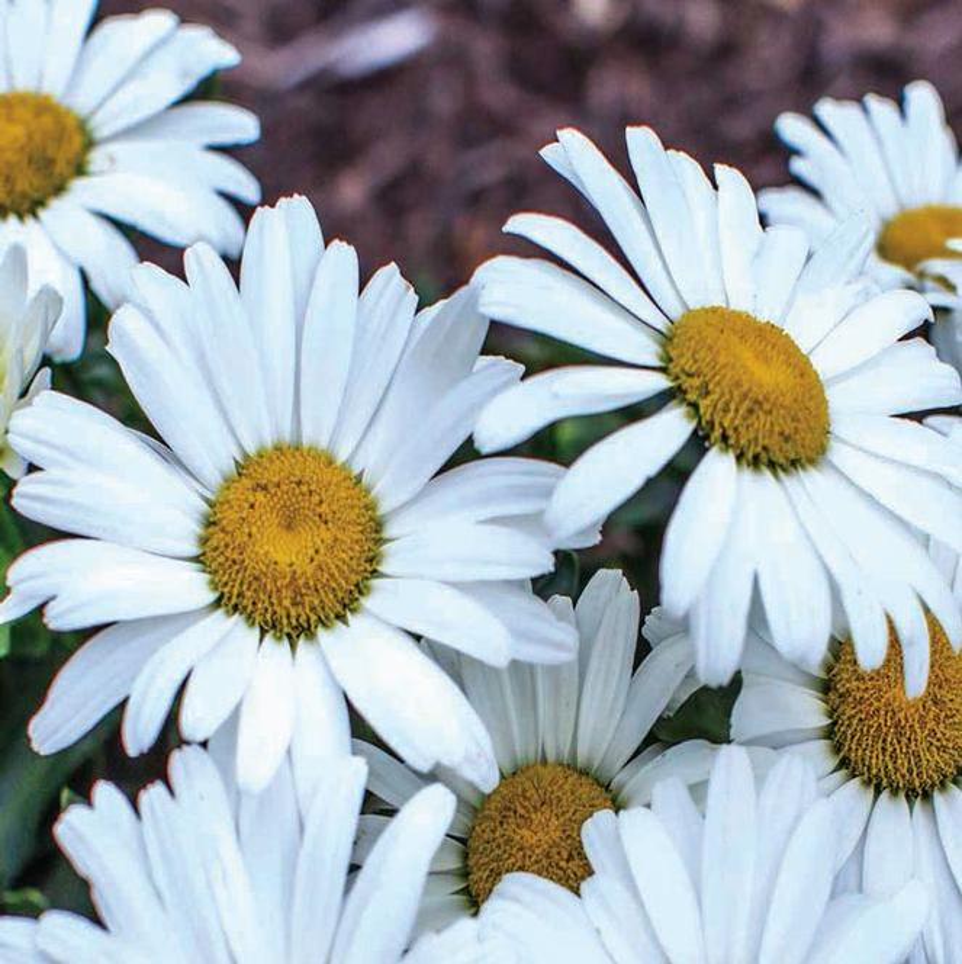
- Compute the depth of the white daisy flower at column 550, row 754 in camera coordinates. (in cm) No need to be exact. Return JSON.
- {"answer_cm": 33}
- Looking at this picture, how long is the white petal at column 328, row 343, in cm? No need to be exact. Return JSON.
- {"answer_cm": 3}
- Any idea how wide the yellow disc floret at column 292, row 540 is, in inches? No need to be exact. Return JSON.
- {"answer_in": 1}
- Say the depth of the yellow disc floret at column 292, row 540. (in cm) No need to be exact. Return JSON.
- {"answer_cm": 31}
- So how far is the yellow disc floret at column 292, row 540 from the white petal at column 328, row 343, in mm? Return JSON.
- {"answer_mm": 29}
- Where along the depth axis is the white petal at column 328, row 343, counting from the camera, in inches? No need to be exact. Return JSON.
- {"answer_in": 13}
